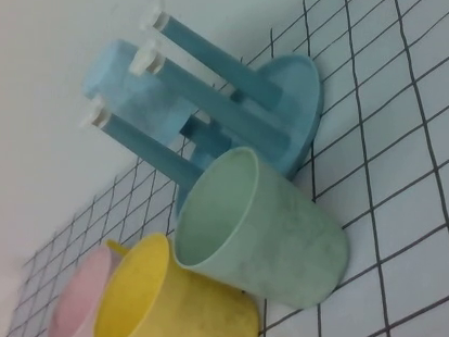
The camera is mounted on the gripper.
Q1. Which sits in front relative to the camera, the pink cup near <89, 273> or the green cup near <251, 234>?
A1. The green cup.

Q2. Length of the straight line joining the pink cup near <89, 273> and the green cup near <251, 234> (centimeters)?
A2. 16.1 cm.

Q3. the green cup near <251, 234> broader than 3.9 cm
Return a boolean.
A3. True

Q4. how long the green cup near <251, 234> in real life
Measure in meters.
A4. 0.098 m.

